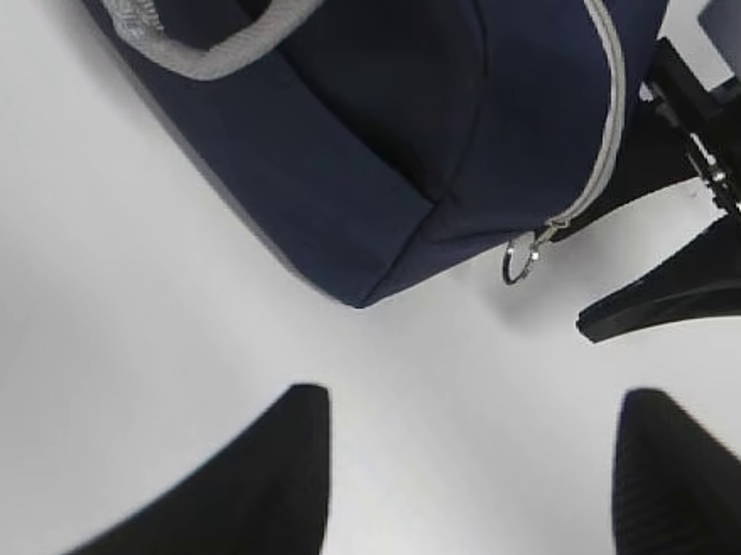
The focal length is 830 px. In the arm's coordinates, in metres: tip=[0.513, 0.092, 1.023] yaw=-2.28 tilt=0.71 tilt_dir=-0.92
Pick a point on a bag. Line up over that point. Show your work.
Bag: pixel (382, 78)
Spot straight below the gripper: (368, 519)
Offset right in the image ≈ -0.012 m
Offset up in the image ≈ 0.128 m
Image right, in the arm's axes = (cos(yaw), sin(yaw)) = (cos(-2.28), sin(-2.28)) = (-0.651, -0.759)
Image up, in the arm's axes = (-sin(yaw), cos(yaw)) = (0.759, -0.651)
Move = offset right × image right + offset up × image up = -0.012 × (-0.651, -0.759) + 0.128 × (0.759, -0.651) = (0.105, -0.074) m
Target = tip + move = (0.513, 0.092) + (0.105, -0.074) = (0.618, 0.018) m
Distance to move = √(0.105² + (-0.074)²) = 0.128 m
Lined up already (within 0.02 m)? 0.128 ≥ 0.02, so no
